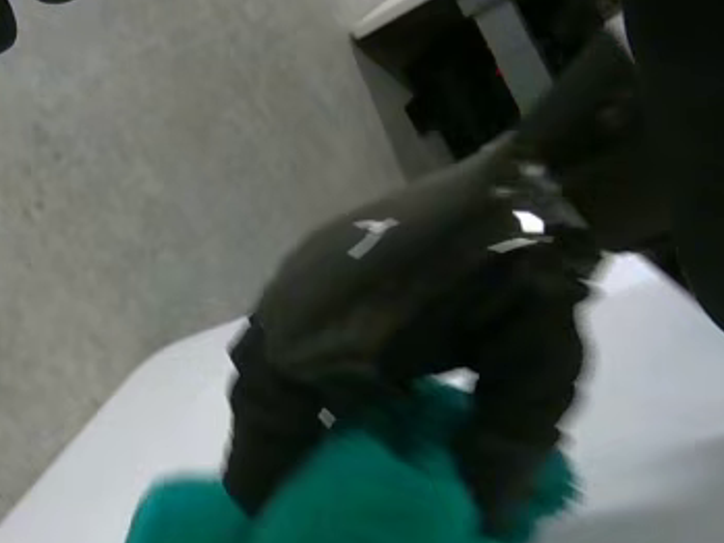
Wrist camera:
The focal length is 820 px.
more distant of point (482, 7) / point (542, 303)	point (482, 7)
camera-to-point (63, 413) distance (millimetres)	805
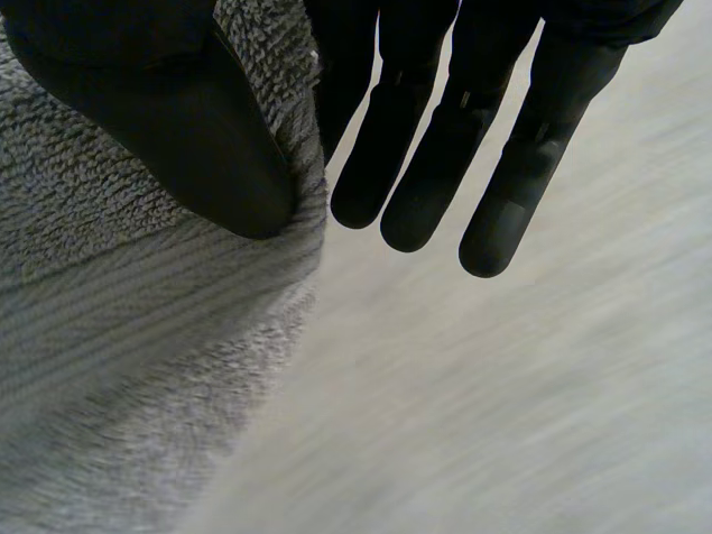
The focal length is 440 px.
camera-to-point (569, 386) distance (millimetres)	437
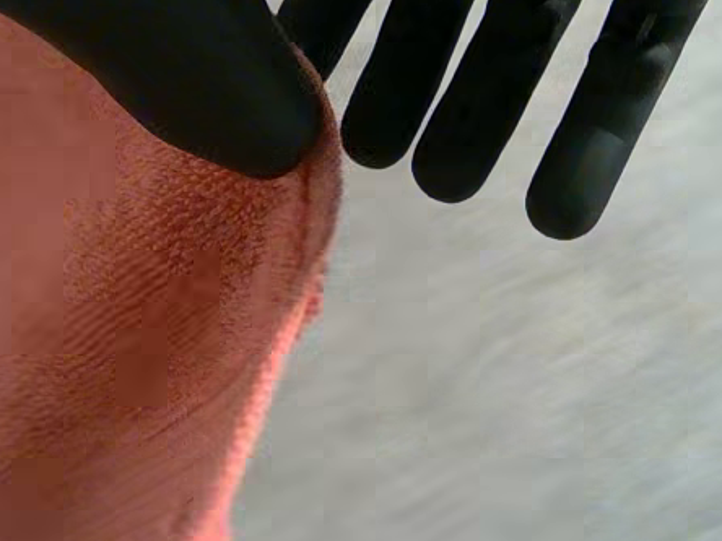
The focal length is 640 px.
camera-to-point (459, 502) distance (millimetres)	544
